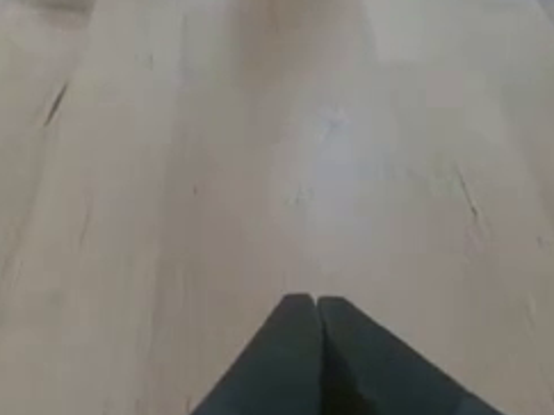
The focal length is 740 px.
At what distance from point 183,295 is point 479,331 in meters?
0.092

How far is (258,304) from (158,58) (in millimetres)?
156

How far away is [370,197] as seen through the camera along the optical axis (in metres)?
0.275

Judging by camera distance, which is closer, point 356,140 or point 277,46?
point 356,140

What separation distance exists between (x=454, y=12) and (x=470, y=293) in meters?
0.197

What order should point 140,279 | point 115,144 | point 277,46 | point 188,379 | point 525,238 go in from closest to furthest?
point 188,379, point 140,279, point 525,238, point 115,144, point 277,46

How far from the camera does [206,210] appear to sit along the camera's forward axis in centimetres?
26.4

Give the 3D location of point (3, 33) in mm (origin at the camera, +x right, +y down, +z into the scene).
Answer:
(-133, -85, 354)

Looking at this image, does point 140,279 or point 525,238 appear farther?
point 525,238

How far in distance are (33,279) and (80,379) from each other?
4.4cm

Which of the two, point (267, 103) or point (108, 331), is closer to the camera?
point (108, 331)

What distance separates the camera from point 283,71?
0.339 meters

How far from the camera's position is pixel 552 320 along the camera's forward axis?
23.5 cm

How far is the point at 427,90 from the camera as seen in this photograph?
1.092ft

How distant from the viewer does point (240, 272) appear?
0.243m

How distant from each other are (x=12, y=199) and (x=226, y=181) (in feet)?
0.257

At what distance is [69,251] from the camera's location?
24.5 cm

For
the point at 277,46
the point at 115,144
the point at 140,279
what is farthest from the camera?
the point at 277,46

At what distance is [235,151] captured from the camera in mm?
291

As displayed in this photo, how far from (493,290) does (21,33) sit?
0.250m

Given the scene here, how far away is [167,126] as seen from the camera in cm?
30.2

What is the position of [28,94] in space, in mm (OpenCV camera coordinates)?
(-107, -49, 315)

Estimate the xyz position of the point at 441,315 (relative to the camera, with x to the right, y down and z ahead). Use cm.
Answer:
(5.1, 3.4, 23.4)
